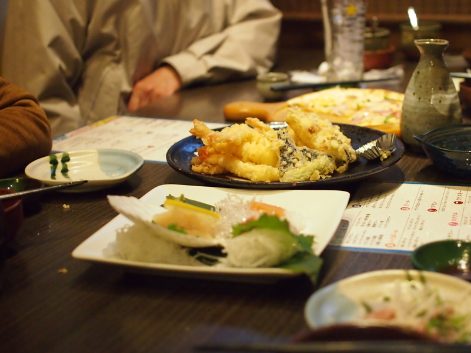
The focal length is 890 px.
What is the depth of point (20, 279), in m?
0.69
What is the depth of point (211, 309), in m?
0.65
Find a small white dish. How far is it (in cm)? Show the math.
Location: (297, 201)
Endpoints: (71, 254), (343, 211)
Apparent size = sqrt((343 - 71)^2 + (254 - 211)^2) = 275 px
Real size: about 22.2 cm
Depth = focal length * real size / apparent size = 890 * 22.2 / 275 = 71.8 cm
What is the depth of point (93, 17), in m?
1.34
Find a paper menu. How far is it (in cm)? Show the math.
Location: (128, 136)
Endpoints: (53, 140), (224, 124)
Apparent size = sqrt((224 - 53)^2 + (140 - 124)^2) = 172 px
Real size: about 20.2 cm
Depth = focal length * real size / apparent size = 890 * 20.2 / 172 = 104.5 cm
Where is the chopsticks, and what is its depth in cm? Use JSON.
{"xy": [408, 349], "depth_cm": 52.6}
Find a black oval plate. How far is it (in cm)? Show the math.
Location: (352, 172)
Endpoints: (171, 167), (401, 156)
Apparent size = sqrt((401 - 171)^2 + (167 - 156)^2) = 230 px
Real size: about 22.0 cm
Depth = focal length * real size / apparent size = 890 * 22.0 / 230 = 85.1 cm
